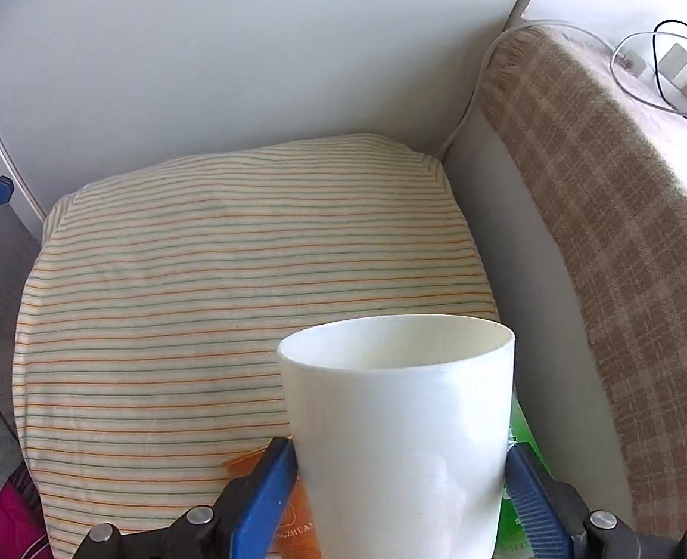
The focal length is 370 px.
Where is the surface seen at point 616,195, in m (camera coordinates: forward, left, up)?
(0.213, -0.196, 0.073)

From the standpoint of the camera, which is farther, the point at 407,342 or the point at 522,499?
the point at 407,342

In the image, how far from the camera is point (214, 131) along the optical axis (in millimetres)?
393

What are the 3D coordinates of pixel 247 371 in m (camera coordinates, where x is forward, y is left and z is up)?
(0.267, 0.074, -0.067)

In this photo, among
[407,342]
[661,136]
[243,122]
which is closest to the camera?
[407,342]

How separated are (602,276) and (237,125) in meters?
0.403

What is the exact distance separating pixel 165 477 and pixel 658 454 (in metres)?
0.367

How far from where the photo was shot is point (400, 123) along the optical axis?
43.3 cm

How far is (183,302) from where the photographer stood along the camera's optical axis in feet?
0.945

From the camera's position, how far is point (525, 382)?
33.3 cm

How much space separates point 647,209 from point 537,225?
0.415 feet

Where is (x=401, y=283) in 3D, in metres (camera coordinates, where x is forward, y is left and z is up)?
(0.316, -0.050, -0.003)

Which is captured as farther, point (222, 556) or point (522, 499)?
point (522, 499)

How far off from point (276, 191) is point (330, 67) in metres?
0.151

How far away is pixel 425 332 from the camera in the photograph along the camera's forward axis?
0.430ft

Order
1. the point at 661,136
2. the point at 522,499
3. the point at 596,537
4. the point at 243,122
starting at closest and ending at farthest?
the point at 596,537, the point at 522,499, the point at 661,136, the point at 243,122

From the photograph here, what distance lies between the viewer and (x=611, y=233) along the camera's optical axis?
8.75 inches

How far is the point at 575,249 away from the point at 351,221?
0.202 m

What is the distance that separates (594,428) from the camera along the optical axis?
23.5cm

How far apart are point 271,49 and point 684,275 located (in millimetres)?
402

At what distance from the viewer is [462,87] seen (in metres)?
0.386

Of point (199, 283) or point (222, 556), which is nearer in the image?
point (222, 556)

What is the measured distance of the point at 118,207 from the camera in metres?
0.331
